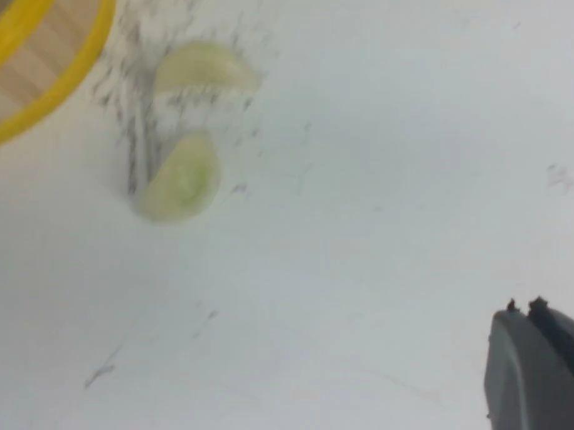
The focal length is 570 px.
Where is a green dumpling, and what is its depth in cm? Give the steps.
Pixel: (180, 182)
Opposite edges: (159, 222), (213, 143)
Apparent span = √((213 - 159)² + (222 - 143)²) = 96 px
Real span ≈ 5.5 cm
Distance = focal length × real span / apparent span = 570 × 5.5 / 96 = 32.7 cm
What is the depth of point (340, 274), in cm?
29.5
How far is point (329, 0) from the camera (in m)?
0.359
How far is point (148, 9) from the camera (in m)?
0.376
